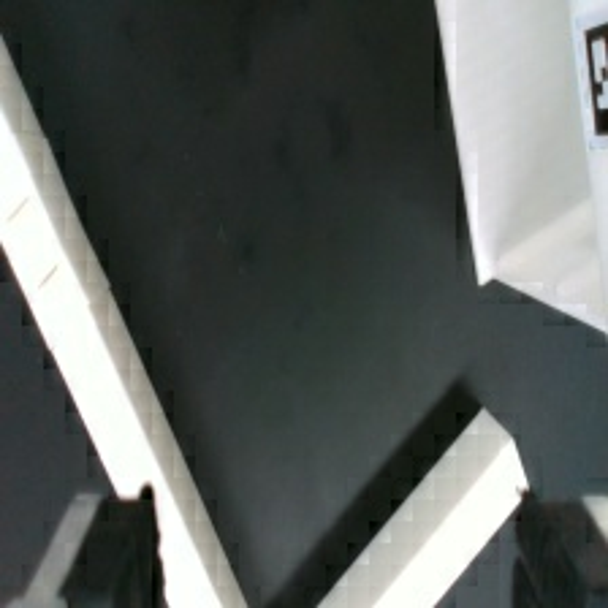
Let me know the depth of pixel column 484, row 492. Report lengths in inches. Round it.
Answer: 9 in.
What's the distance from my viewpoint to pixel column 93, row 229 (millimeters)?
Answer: 218 mm.
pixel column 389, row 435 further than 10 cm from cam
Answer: Yes.
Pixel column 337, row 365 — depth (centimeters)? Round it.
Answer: 24 cm.
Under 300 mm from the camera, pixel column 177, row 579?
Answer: Yes.
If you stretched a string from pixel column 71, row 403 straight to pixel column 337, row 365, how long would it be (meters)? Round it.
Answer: 0.14 m.
